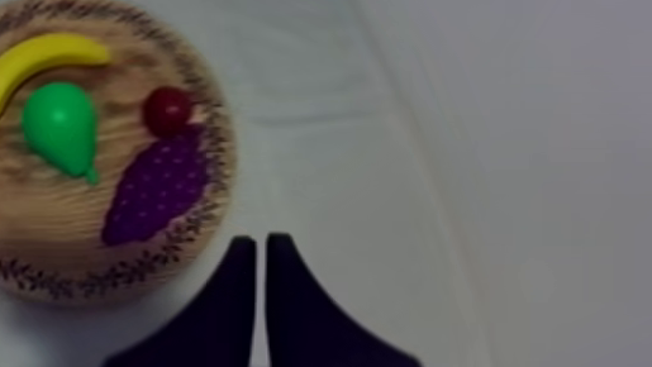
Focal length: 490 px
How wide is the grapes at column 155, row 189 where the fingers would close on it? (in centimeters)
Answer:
approximately 5.9 cm
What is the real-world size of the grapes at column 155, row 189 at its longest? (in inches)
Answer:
approximately 4.6 in
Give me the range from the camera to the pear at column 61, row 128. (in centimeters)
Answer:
approximately 37.2 cm
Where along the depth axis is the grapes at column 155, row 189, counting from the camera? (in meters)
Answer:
approximately 0.389 m
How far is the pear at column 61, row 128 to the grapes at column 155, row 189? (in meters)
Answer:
approximately 0.092 m
